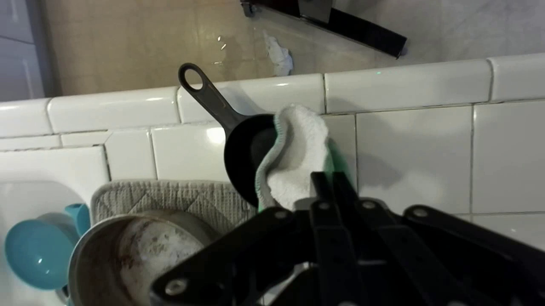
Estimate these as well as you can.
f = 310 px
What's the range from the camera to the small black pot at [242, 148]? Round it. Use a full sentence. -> The z-distance from the camera to the small black pot at [242, 148] is 0.32 meters.
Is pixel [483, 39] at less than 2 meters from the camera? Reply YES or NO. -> YES
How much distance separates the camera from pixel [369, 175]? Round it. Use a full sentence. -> The distance from the camera to pixel [369, 175] comes out to 0.33 meters.
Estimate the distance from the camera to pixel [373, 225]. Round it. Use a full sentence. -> The picture puts pixel [373, 225] at a depth of 0.11 meters.
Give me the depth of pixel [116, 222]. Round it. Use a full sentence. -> Pixel [116, 222] appears at a camera distance of 0.33 meters.
